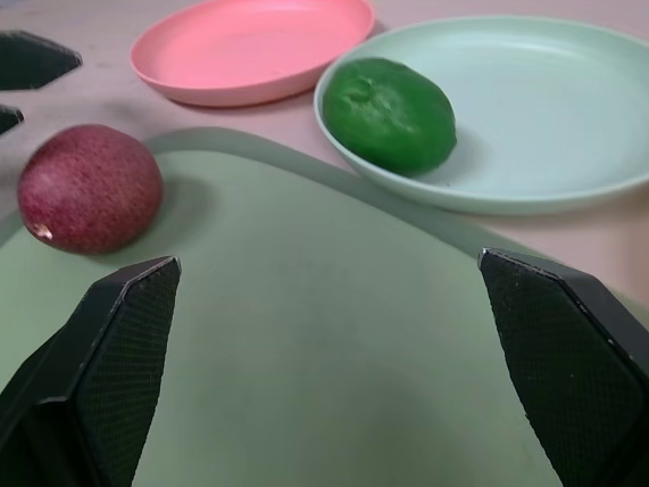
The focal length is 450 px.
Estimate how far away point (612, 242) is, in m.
0.185
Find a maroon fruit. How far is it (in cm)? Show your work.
Position in the image: (90, 187)
Edges: (70, 251), (111, 129)
Apparent size = sqrt((111 - 70)^2 + (251 - 129)^2) = 129 px
Physical size: about 6.1 cm
Depth = focal length * physical size / apparent size = 450 * 6.1 / 129 = 21.3 cm
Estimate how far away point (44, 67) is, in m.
0.237
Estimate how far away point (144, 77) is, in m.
0.330
